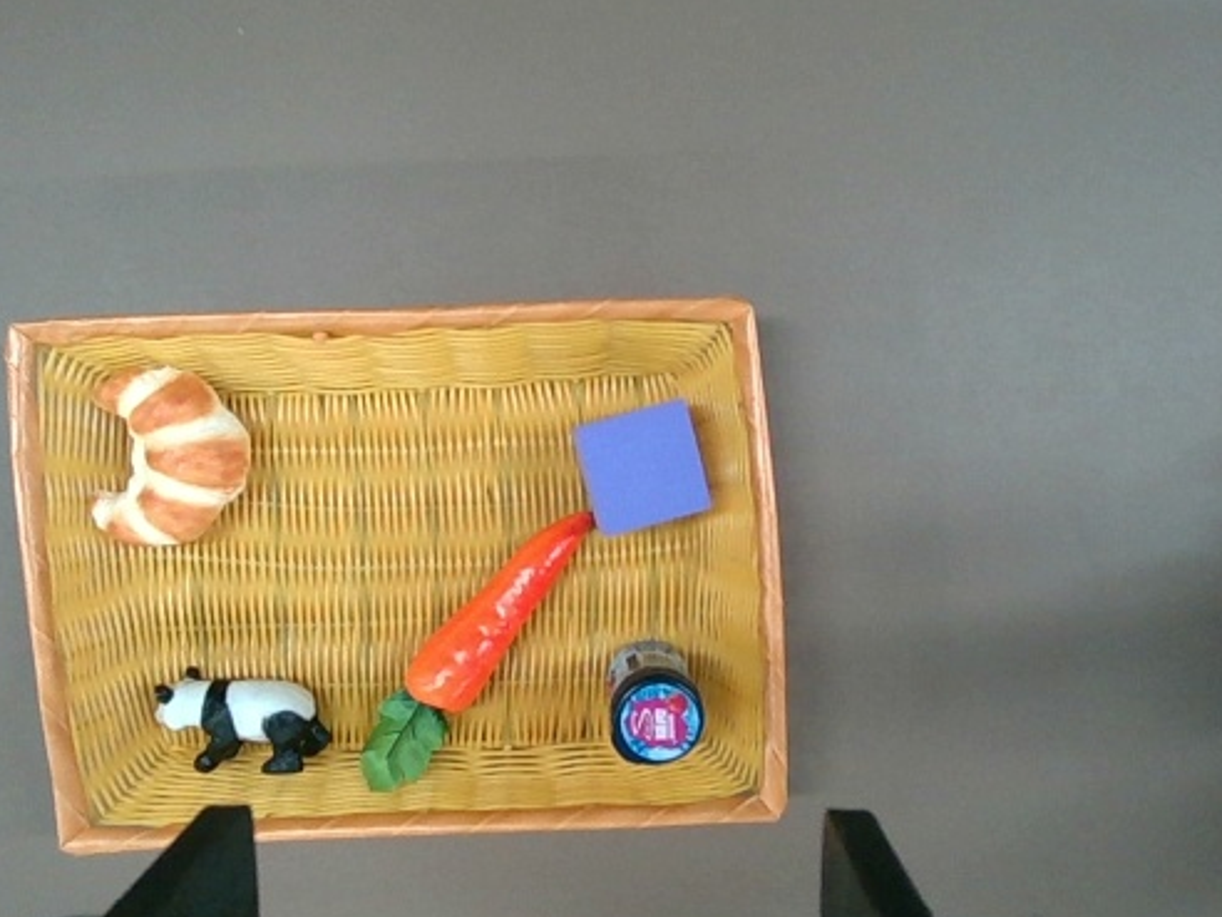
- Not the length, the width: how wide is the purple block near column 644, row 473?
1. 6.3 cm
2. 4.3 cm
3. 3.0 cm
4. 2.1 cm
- 1
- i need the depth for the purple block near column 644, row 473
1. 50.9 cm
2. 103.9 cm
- 1
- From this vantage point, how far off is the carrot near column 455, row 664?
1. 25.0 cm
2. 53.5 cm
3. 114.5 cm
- 2
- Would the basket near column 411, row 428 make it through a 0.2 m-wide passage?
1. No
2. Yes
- 1
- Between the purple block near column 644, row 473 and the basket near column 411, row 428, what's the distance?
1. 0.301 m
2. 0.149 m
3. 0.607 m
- 2
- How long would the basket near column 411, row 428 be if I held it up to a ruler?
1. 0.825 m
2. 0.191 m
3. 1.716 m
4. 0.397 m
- 4
